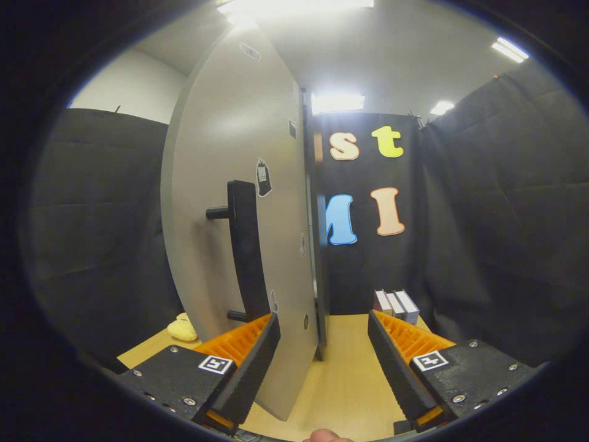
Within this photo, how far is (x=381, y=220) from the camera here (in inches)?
34.29

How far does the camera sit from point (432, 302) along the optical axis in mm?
728

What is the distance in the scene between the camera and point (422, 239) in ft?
2.699

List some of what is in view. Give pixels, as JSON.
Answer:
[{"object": "open door", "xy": [229, 184]}]

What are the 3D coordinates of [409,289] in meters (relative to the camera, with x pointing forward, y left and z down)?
(0.829, -0.575, 0.408)

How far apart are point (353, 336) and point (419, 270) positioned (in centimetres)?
51.7

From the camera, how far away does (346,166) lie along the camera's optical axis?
0.903 m

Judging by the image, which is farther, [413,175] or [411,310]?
[413,175]

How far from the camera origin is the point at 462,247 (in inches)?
24.09

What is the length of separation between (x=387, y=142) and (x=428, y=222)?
51.1cm

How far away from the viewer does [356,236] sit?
898 millimetres

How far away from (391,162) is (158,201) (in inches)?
50.51

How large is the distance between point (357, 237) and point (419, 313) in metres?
0.611

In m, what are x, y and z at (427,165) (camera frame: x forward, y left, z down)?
(0.798, -0.658, -0.332)

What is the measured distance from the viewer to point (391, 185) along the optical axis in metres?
0.857

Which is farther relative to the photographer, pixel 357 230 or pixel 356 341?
pixel 357 230

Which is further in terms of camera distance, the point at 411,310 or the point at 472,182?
the point at 472,182

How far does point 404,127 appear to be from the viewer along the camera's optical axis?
0.829 m
